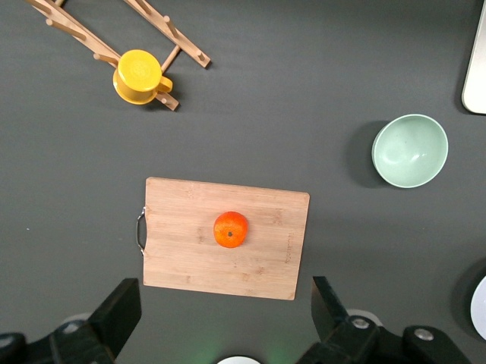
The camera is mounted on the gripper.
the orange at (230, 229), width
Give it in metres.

around 0.063 m

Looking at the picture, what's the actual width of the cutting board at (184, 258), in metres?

around 0.328 m

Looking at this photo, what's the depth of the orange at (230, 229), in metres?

around 0.551 m

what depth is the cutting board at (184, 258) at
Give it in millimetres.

around 631 mm

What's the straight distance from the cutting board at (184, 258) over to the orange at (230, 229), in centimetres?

around 14.9 cm

